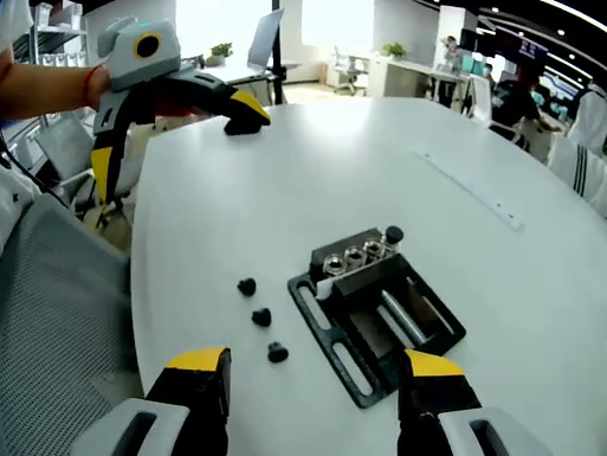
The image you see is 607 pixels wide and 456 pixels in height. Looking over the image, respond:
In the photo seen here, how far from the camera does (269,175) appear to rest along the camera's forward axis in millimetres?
424

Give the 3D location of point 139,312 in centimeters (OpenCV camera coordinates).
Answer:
(-18.6, 9.3, 22.8)

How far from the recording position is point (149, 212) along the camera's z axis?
0.354 metres

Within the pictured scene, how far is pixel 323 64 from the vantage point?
4.150m

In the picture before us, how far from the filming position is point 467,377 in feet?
0.572

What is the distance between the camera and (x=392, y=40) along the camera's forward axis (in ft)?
13.203

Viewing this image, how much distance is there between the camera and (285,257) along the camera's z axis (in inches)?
11.47

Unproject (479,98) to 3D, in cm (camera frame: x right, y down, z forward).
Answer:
(150.8, -113.3, 156.8)

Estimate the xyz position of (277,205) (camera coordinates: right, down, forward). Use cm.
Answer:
(-3.8, -3.2, 36.3)

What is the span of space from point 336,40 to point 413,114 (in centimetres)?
448.4

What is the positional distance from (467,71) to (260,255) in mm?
4253

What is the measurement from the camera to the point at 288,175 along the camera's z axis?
42.2 cm

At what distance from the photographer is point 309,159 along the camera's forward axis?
1.536 feet

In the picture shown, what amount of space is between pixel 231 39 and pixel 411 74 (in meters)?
2.995

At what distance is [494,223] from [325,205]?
295 millimetres

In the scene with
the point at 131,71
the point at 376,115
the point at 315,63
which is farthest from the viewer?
the point at 315,63

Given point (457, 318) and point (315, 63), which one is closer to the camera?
point (457, 318)

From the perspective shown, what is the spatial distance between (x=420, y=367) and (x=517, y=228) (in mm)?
431

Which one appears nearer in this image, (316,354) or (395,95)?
(316,354)

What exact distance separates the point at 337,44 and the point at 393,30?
54.74 inches

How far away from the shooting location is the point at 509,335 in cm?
19.8

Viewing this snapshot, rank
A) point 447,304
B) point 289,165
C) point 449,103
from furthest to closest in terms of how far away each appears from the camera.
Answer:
point 449,103 > point 289,165 > point 447,304
